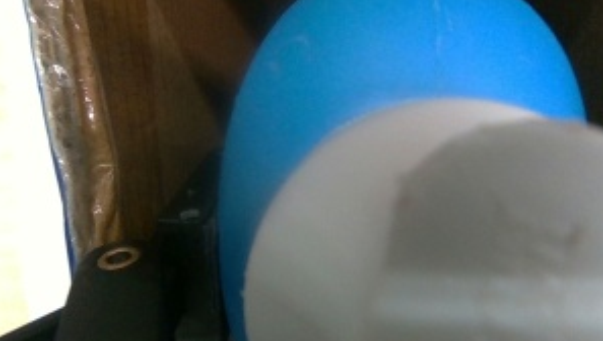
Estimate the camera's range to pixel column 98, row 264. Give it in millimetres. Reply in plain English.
The camera sees pixel column 98, row 264 at a depth of 79 millimetres.
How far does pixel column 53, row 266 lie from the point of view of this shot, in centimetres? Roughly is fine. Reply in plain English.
Pixel column 53, row 266 appears at a camera distance of 28 centimetres.
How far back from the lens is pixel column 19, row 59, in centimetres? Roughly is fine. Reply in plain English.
From where the picture was taken, pixel column 19, row 59 is about 24 centimetres away.
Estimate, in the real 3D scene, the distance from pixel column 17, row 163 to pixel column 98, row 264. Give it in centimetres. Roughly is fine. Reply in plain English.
distance from pixel column 17, row 163 to pixel column 98, row 264 is roughly 22 centimetres
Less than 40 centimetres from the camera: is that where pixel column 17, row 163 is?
Yes.
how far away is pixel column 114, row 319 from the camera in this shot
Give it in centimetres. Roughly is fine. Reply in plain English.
The z-distance from the camera to pixel column 114, row 319 is 7 centimetres.
